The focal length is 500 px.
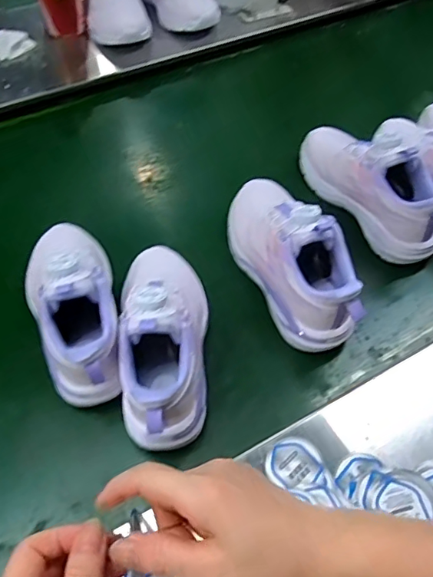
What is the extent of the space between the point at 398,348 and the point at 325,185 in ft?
0.739

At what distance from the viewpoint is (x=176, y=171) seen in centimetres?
78.5

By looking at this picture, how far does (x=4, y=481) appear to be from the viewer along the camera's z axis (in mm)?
446

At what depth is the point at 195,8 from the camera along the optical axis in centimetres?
76.8

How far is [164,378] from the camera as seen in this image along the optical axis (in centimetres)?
46.4

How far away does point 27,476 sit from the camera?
0.450 metres

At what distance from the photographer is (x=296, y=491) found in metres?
0.412

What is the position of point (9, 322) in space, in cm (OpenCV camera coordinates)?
(-23.9, 3.9, 58.5)

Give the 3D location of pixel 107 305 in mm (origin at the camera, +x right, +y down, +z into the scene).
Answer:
(-98, 16, 458)

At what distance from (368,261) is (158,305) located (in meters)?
0.312

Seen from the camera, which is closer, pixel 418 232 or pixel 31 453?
pixel 31 453

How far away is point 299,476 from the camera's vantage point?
1.378 ft

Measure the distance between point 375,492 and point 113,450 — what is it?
0.753ft

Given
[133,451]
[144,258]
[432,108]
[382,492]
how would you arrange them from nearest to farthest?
[382,492], [133,451], [144,258], [432,108]

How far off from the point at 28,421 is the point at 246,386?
21.0cm

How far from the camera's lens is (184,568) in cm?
27.0

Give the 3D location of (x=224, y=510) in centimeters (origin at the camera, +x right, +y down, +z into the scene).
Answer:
(0.4, 11.9, 27.1)

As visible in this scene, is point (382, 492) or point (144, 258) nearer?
point (382, 492)

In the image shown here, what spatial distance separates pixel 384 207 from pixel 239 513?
0.387m

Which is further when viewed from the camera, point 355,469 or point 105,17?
point 105,17

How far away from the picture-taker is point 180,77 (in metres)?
0.766

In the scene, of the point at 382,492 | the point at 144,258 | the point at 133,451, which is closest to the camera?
the point at 382,492

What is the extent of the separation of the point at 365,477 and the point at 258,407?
11.7cm
